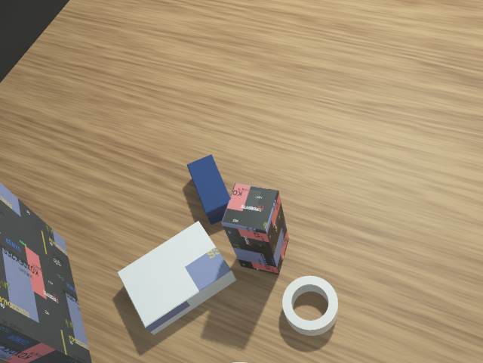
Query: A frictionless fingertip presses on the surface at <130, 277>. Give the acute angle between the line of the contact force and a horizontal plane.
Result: 90°
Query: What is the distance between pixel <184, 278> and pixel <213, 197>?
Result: 0.087 meters
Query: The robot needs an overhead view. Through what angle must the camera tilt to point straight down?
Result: 33°
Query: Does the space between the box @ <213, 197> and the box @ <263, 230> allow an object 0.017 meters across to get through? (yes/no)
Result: yes
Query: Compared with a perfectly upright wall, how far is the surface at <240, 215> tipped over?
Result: 90°
